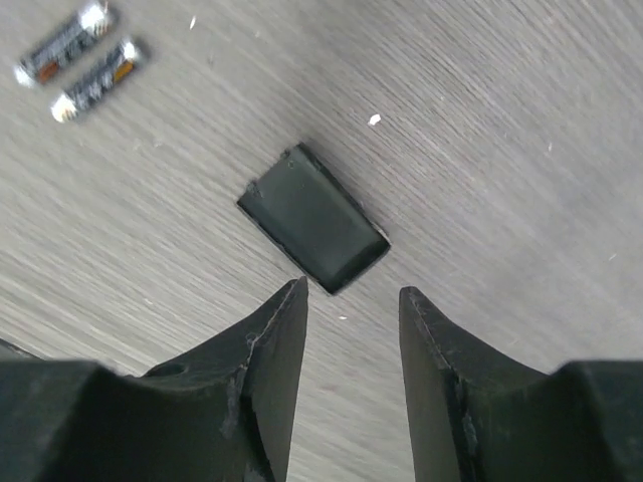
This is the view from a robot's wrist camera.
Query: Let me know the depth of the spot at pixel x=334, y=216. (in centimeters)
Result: 19.9 centimeters
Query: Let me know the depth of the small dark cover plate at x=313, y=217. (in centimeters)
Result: 19.9 centimeters
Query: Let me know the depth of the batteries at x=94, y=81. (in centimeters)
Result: 17.9 centimeters
